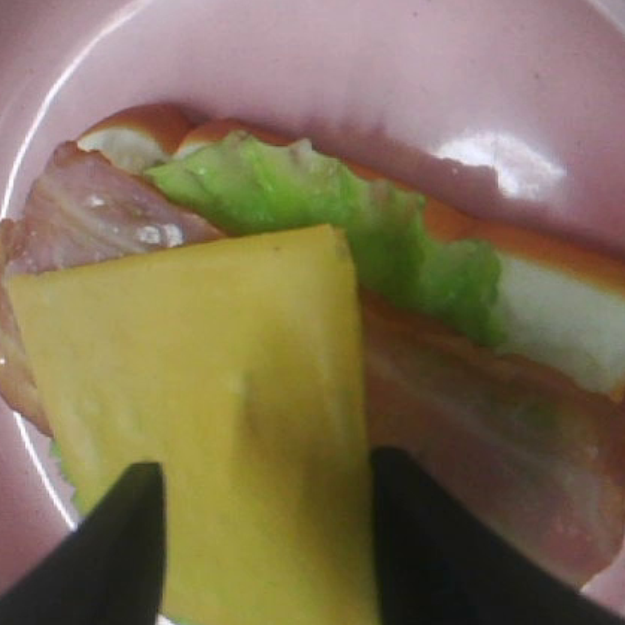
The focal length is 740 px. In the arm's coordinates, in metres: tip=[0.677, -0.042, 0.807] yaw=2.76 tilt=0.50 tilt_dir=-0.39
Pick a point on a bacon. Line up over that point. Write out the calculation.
Bacon: pixel (539, 455)
Where the gripper would land: (267, 495)
Error right in the picture ≈ 0.040 m
Error up in the picture ≈ 0.006 m
Picture right, in the arm's axes = (cos(yaw), sin(yaw)) = (cos(2.76), sin(2.76)) = (-0.928, 0.372)
Picture up, in the arm's axes = (-sin(yaw), cos(yaw)) = (-0.372, -0.928)
Move = error right * picture right + error up * picture up = 0.040 * (-0.928, 0.372) + 0.006 * (-0.372, -0.928) = (-0.039, 0.009) m
New position = tip + move = (0.677, -0.042) + (-0.039, 0.009) = (0.638, -0.033) m
Length of the move = sqrt((-0.039)^2 + 0.009^2) = 0.040 m
Lined up before moving (within 0.02 m)? 0.040 >= 0.02, so no
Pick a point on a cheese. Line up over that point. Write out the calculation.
Cheese: pixel (208, 358)
Where the gripper would land: (267, 495)
Error right in the picture ≈ -0.014 m
Error up in the picture ≈ 0.019 m
Picture right, in the arm's axes = (cos(yaw), sin(yaw)) = (cos(2.76), sin(2.76)) = (-0.928, 0.372)
Picture up, in the arm's axes = (-sin(yaw), cos(yaw)) = (-0.372, -0.928)
Move = error right * picture right + error up * picture up = -0.014 * (-0.928, 0.372) + 0.019 * (-0.372, -0.928) = (0.006, -0.023) m
New position = tip + move = (0.677, -0.042) + (0.006, -0.023) = (0.683, -0.065) m
Length of the move = sqrt(0.006^2 + (-0.023)^2) = 0.024 m
Lined up before moving (within 0.02 m)? 0.024 >= 0.02, so no
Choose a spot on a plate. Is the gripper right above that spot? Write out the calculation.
Plate: pixel (531, 105)
Where the gripper would land: (267, 495)
Error right in the picture ≈ 0.026 m
Error up in the picture ≈ 0.060 m
Picture right, in the arm's axes = (cos(yaw), sin(yaw)) = (cos(2.76), sin(2.76)) = (-0.928, 0.372)
Picture up, in the arm's axes = (-sin(yaw), cos(yaw)) = (-0.372, -0.928)
Move = error right * picture right + error up * picture up = 0.026 * (-0.928, 0.372) + 0.060 * (-0.372, -0.928) = (-0.046, -0.046) m
New position = tip + move = (0.677, -0.042) + (-0.046, -0.046) = (0.631, -0.088) m
Length of the move = sqrt((-0.046)^2 + (-0.046)^2) = 0.065 m
Lined up (within 0.02 m)? 0.065 >= 0.02, so no
